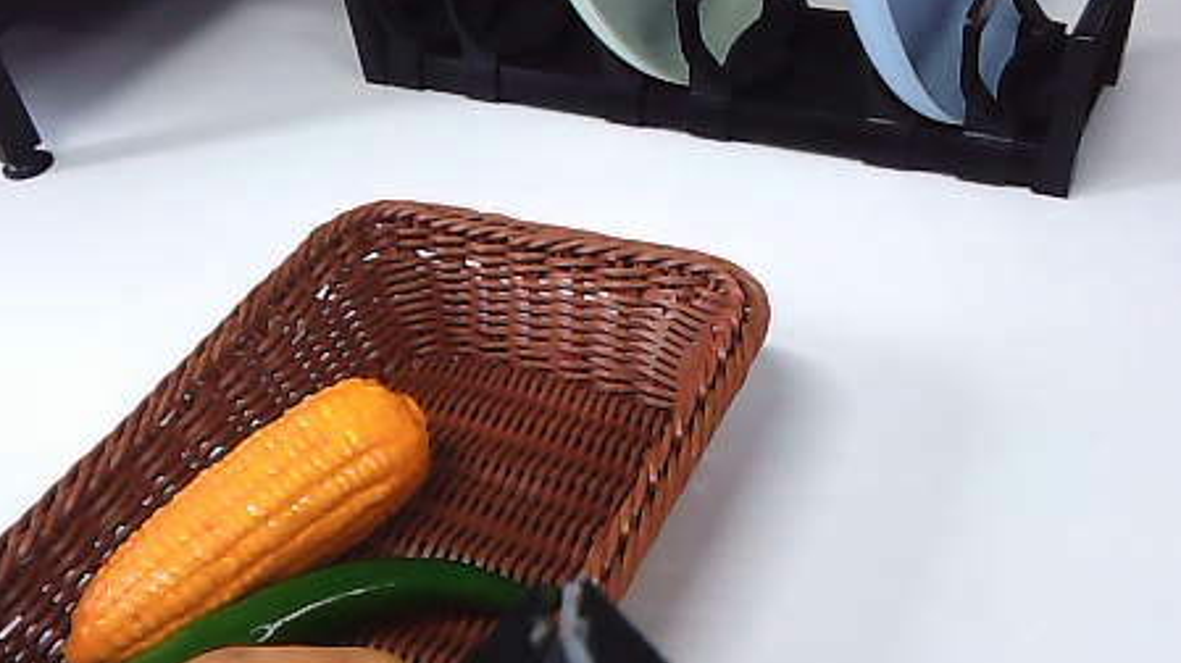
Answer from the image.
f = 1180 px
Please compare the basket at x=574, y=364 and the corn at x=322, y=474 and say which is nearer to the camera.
The corn, by the look of it.
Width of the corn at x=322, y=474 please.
I'd estimate 1.7 inches.
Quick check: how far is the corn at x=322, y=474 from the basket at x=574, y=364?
I get 4.8 inches.
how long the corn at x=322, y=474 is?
Around 5.3 inches, longest side.
